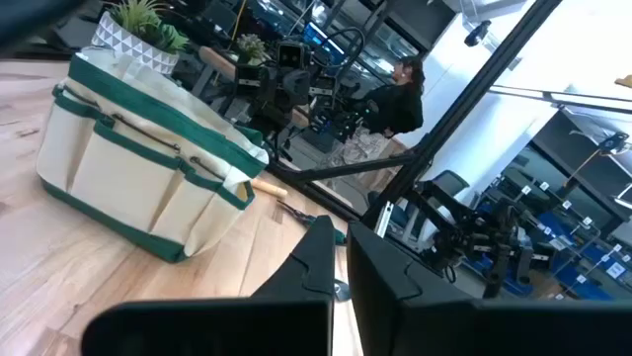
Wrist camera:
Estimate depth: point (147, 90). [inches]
roughly 12.7 inches
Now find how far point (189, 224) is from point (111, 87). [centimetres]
roughly 14.4 centimetres
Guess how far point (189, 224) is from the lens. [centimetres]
roughly 32.7 centimetres
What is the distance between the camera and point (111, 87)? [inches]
roughly 10.7 inches
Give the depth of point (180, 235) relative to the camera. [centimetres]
roughly 33.1 centimetres
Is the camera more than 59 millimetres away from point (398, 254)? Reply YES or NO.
YES
